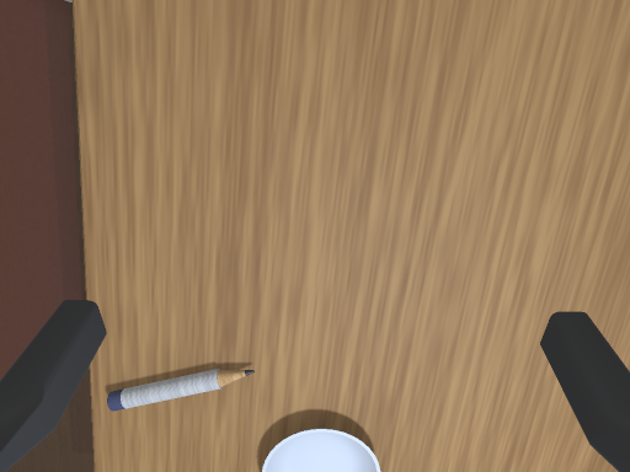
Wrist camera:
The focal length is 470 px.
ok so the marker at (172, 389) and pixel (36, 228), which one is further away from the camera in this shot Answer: Probably pixel (36, 228).
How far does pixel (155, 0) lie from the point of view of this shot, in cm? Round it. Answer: About 30 centimetres.
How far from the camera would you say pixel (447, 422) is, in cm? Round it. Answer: About 40 centimetres.
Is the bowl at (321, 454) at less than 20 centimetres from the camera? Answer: No.
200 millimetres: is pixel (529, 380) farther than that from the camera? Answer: Yes.
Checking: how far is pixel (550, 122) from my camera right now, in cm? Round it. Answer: Pixel (550, 122) sits about 33 centimetres away.
